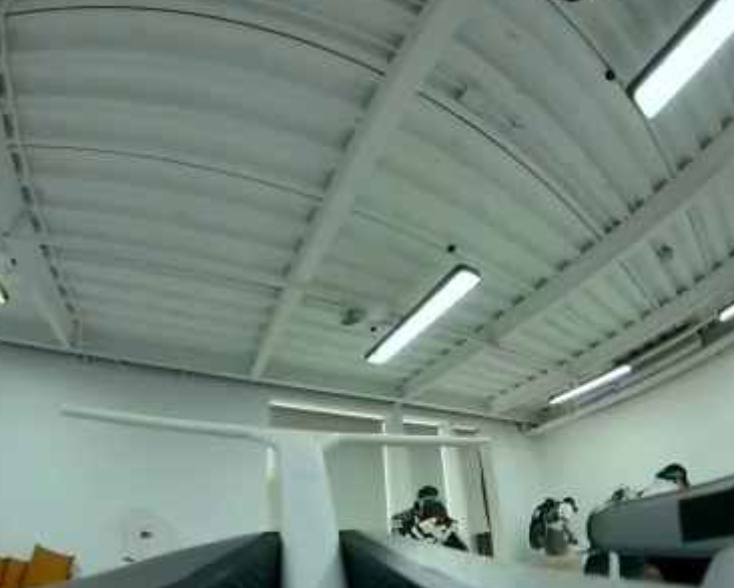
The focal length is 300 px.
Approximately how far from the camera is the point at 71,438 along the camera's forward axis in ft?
5.196

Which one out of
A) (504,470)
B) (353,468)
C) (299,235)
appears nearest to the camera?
(299,235)

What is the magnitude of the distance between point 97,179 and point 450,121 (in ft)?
5.989

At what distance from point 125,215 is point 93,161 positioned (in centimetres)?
37.6

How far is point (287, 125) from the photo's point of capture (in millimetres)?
1381

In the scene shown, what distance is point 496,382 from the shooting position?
383.0 centimetres

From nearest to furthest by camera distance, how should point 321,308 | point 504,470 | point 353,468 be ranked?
point 321,308
point 353,468
point 504,470

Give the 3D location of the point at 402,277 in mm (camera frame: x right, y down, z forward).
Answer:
(253, -118, 2271)

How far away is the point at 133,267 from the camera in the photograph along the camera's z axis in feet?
5.748

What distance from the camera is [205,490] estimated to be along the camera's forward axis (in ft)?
6.483

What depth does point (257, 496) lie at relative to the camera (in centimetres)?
219.4

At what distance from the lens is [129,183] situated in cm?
135.7

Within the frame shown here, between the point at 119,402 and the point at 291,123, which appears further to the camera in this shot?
the point at 119,402

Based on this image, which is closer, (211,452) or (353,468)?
(211,452)

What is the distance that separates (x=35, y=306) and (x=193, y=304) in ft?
5.154

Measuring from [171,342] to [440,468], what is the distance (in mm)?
3591

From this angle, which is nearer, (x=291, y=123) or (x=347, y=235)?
(x=291, y=123)

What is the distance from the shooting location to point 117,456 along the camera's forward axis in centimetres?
173.1

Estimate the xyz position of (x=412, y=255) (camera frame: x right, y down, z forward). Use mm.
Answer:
(303, -258, 2123)

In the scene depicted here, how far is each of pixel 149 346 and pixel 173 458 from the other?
1.113 m

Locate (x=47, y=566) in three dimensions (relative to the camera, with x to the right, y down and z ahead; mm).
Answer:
(-2285, 1854, 797)

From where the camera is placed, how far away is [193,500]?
186.5 centimetres

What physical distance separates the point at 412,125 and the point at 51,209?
207.1 cm
